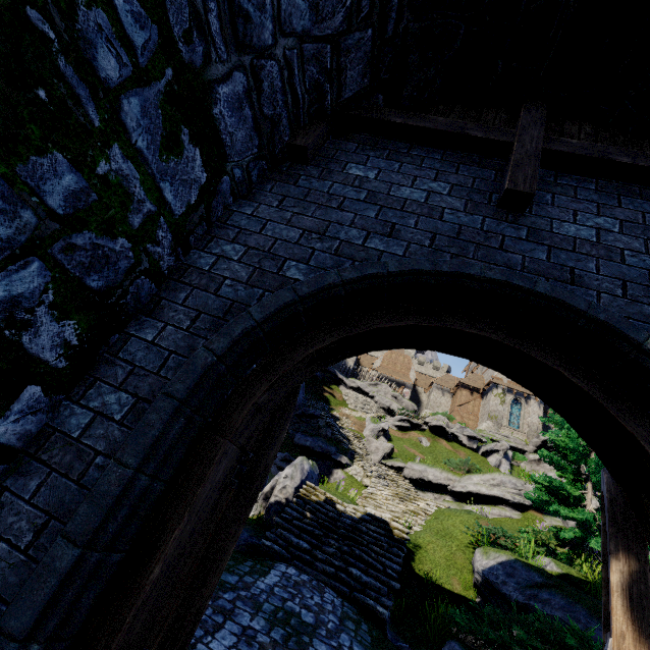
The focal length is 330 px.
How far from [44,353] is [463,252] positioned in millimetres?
3056

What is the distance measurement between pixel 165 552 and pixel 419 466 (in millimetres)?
22369

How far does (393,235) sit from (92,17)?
230 cm

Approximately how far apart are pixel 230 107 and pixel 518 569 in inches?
489

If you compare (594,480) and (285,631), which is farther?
(594,480)

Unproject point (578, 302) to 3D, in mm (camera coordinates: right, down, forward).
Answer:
(1654, -150, 2132)

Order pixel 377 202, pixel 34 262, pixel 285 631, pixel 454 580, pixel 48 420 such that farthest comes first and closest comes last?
pixel 454 580 > pixel 285 631 > pixel 377 202 > pixel 48 420 > pixel 34 262

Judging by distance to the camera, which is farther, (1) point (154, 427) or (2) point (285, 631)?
(2) point (285, 631)

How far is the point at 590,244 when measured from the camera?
2.75 m

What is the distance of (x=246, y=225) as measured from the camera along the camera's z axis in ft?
9.87

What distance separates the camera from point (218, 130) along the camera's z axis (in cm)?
267

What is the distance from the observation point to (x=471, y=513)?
14354mm

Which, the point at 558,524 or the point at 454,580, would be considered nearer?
the point at 454,580

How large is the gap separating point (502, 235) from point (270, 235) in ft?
6.68

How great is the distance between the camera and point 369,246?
2.82 metres

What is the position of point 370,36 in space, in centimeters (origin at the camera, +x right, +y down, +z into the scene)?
(43, -272, 307)

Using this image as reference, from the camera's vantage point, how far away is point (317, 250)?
282 cm

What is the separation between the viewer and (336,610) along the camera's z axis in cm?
682

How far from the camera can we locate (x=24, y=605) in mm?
1407

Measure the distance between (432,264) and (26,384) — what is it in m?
2.68

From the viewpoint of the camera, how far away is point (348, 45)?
10.0 feet

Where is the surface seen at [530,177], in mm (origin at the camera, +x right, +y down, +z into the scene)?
(1764, -1265, 2804)

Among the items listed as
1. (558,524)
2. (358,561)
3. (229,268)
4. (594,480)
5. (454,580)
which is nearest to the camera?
(229,268)
